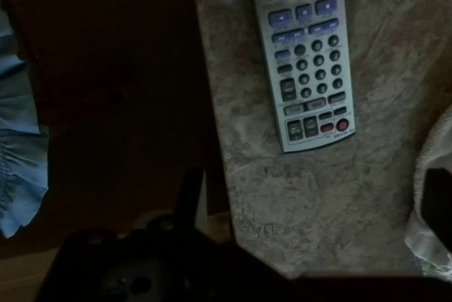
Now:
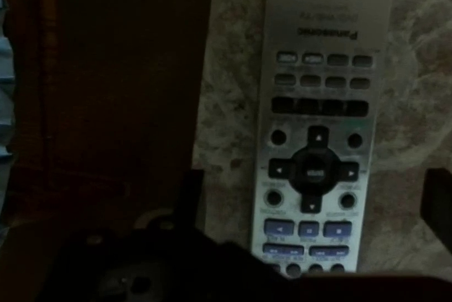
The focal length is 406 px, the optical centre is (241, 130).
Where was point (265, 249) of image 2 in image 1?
[274, 38]
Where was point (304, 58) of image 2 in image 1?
out of view
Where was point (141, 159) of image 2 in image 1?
[126, 63]
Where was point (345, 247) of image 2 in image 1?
[335, 19]
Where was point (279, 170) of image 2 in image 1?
out of view
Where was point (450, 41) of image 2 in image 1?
out of view
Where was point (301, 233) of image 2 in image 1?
[299, 16]
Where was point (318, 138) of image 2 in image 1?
out of view
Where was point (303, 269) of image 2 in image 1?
[307, 46]
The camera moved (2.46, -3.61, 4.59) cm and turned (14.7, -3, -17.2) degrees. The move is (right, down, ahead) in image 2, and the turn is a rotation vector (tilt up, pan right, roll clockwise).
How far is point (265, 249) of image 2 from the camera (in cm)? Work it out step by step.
Match in image 1: (274, 38)
Lens distortion: small
With the camera's turn undone = (274, 38) rotated by (-14.7, 3, 17.2) degrees = (304, 159)
Shift in y = 159 − 249 = -90 px
Pixels from centre = 159 − 130 = 29 px
Depth = (focal length × move down − pixels from centre × move ahead) / shift = (406 × (-3.61) − 29 × 4.59) / (-90) = (-1465.66 − 133.11) / (-90) = -1598.77 / (-90) = 17.8 cm
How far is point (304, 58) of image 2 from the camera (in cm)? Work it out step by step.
Match in image 1: out of view, so can't triangulate
Depth by eye ≈ 15.3 cm
